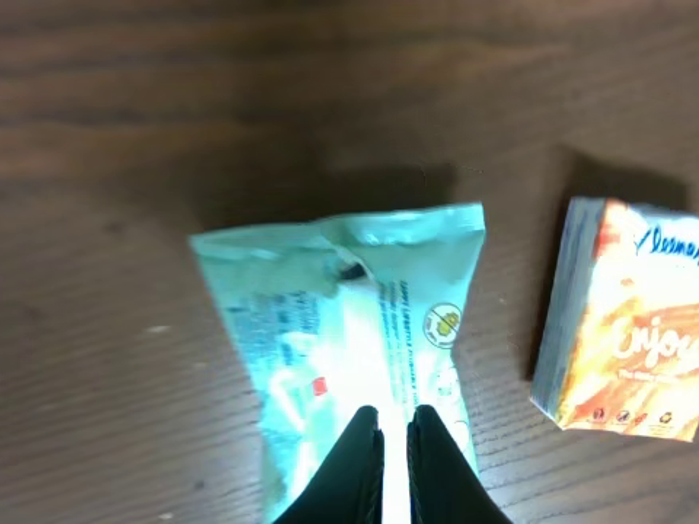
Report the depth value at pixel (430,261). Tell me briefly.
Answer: Pixel (430,261) sits about 0.133 m away.
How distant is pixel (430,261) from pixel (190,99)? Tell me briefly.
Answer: That's roughly 0.090 m.
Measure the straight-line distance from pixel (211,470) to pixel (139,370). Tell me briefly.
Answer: roughly 0.043 m
